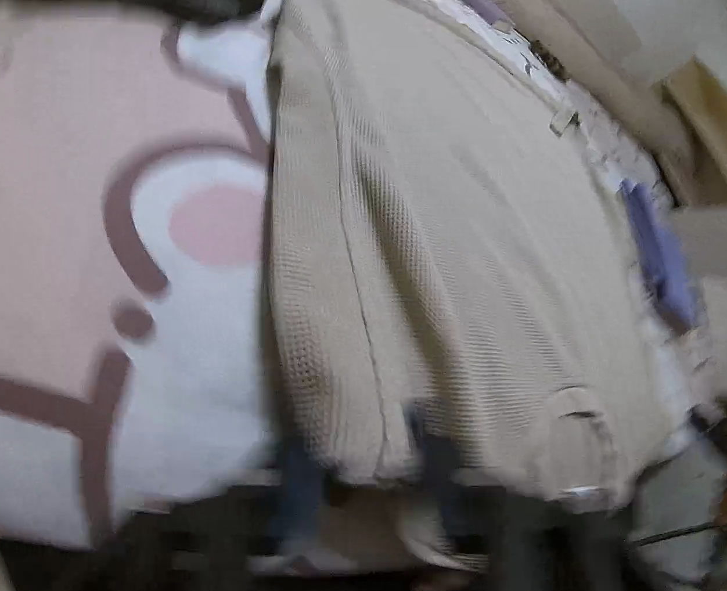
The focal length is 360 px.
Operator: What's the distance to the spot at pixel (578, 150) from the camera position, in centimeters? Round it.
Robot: 46
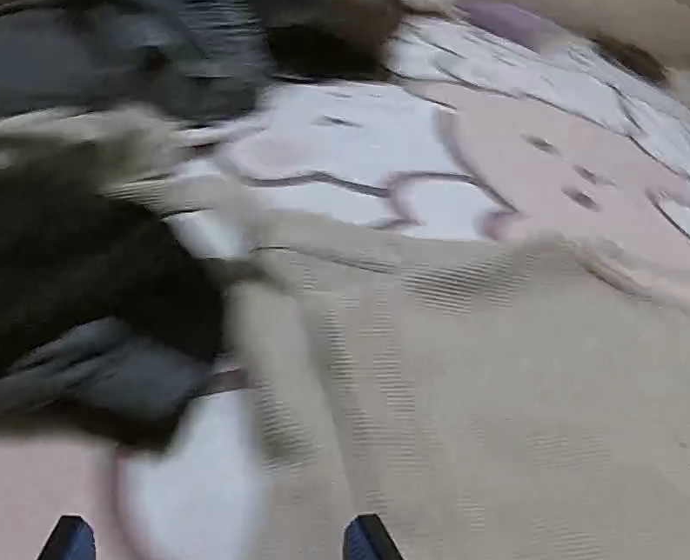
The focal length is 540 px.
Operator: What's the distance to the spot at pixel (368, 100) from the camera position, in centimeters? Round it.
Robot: 46
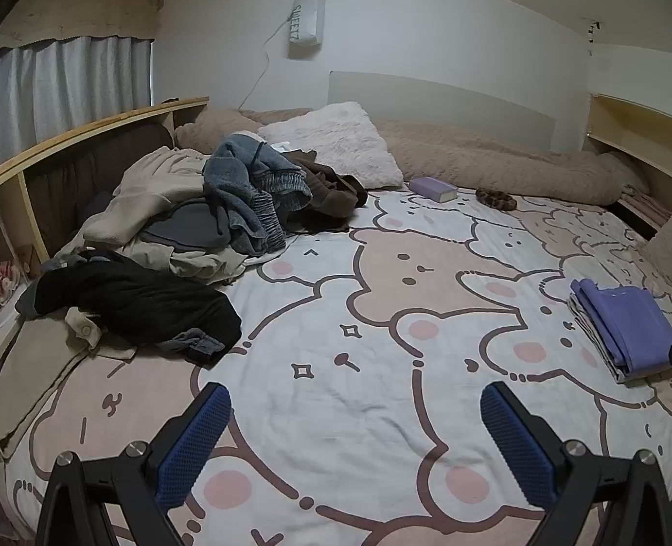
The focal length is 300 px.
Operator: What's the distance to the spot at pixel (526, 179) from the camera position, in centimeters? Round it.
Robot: 99
